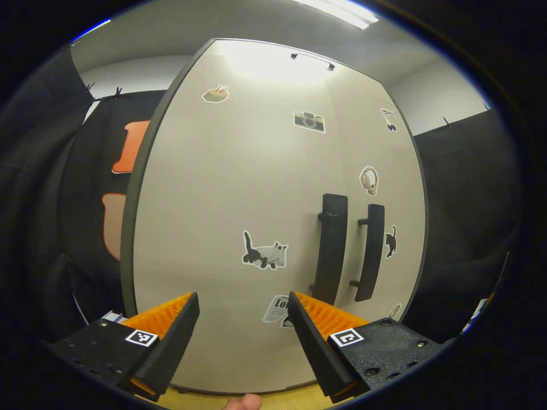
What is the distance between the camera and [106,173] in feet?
1.70

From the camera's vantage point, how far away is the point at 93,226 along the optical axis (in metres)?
0.48

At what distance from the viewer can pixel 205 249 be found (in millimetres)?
179

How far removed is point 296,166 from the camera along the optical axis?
0.22 metres

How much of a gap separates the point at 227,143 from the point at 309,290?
229mm

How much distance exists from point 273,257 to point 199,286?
0.300 feet

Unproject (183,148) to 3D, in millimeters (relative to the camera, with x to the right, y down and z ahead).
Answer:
(-107, -79, 191)

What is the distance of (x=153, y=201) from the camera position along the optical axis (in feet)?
0.56

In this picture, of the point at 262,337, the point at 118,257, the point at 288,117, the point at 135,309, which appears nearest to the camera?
the point at 135,309

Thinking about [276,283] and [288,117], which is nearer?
[276,283]

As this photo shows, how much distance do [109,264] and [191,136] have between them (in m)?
0.77

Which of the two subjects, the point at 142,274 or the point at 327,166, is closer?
the point at 142,274

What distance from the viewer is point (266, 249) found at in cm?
19.7

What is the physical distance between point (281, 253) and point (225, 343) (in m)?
0.16

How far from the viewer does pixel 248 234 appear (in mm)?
194

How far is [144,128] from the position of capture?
0.59 metres

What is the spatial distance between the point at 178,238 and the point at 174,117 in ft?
0.60

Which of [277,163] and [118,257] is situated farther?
[118,257]

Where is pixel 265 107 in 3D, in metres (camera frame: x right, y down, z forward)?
(-0.006, -0.162, 0.233)

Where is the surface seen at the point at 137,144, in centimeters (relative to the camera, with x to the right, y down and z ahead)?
(-56.6, -30.1, 57.4)

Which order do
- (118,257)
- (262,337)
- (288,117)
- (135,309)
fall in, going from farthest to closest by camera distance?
(118,257)
(288,117)
(262,337)
(135,309)

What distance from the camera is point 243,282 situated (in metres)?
0.18

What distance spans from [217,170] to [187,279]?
0.14 meters
